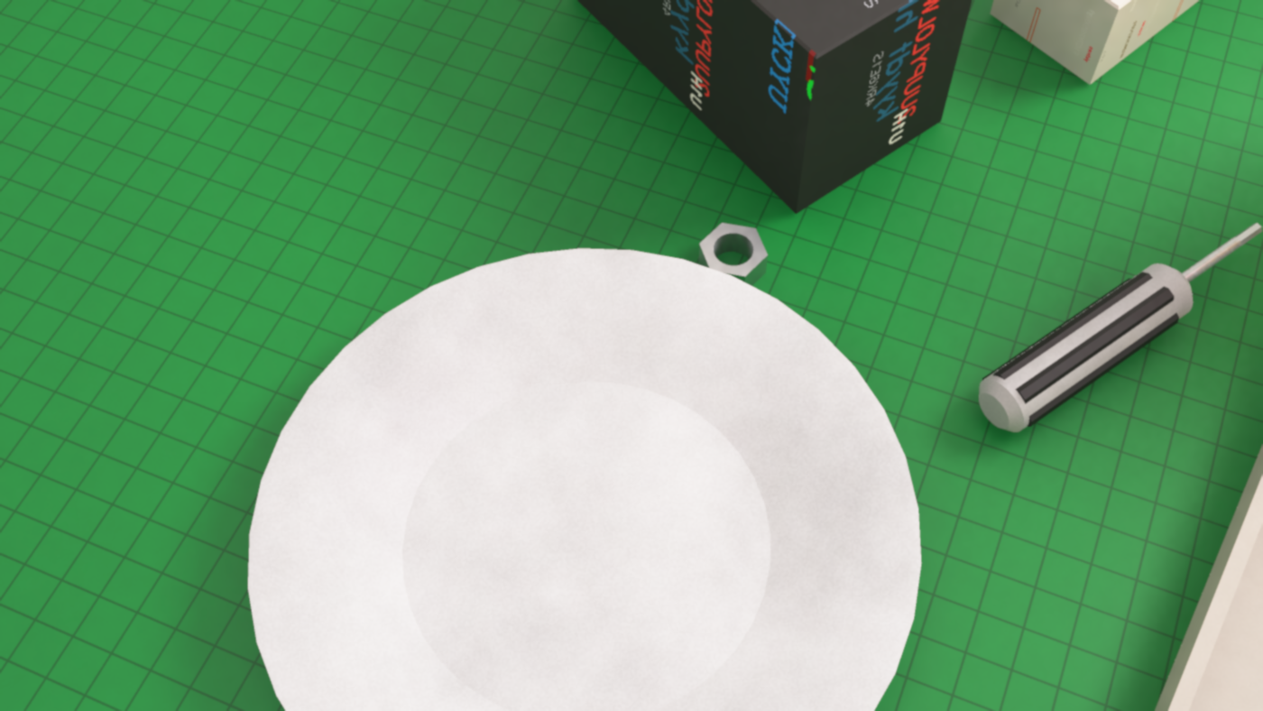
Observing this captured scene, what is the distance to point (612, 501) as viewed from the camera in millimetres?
399

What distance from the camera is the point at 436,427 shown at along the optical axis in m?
0.41

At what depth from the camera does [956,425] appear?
1.357 ft

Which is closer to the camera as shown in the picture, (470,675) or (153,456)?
(470,675)

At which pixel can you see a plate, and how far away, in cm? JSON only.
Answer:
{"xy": [585, 504], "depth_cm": 39.8}

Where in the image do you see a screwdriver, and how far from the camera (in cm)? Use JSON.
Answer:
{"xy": [1093, 341], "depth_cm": 40.5}

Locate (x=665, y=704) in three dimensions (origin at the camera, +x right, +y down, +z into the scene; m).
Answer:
(0.009, 0.094, 0.367)

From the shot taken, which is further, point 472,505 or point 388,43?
point 388,43

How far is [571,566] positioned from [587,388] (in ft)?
0.19

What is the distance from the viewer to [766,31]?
0.41 m

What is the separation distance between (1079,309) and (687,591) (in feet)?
0.52

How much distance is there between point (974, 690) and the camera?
371mm

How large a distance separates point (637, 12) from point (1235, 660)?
0.911 feet

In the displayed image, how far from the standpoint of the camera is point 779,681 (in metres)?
0.36

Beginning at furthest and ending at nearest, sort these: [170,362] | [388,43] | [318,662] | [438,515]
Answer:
[388,43]
[170,362]
[438,515]
[318,662]

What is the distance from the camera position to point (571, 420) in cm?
41.3

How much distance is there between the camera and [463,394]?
1.360 feet

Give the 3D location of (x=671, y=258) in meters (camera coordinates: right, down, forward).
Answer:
(0.013, -0.030, 0.426)

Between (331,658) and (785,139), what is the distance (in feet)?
0.69
